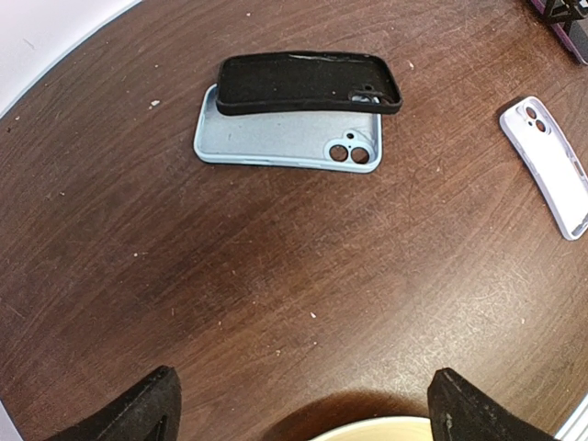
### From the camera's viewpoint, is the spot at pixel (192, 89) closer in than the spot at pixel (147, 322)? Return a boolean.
false

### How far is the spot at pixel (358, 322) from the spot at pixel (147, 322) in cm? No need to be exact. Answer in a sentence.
In the real scene, the spot at pixel (358, 322) and the spot at pixel (147, 322) are separated by 17 cm, point to point.

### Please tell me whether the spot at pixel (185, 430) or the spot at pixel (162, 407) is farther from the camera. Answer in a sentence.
Of the two, the spot at pixel (185, 430) and the spot at pixel (162, 407), the farther is the spot at pixel (185, 430).

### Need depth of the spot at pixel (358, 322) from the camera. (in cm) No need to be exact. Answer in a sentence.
The range from the camera to the spot at pixel (358, 322) is 23 cm.

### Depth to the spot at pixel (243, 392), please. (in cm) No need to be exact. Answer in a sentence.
The depth of the spot at pixel (243, 392) is 22 cm.

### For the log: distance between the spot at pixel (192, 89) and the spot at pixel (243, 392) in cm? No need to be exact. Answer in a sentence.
In the real scene, the spot at pixel (192, 89) and the spot at pixel (243, 392) are separated by 27 cm, point to point.

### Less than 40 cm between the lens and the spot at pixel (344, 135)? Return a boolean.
true

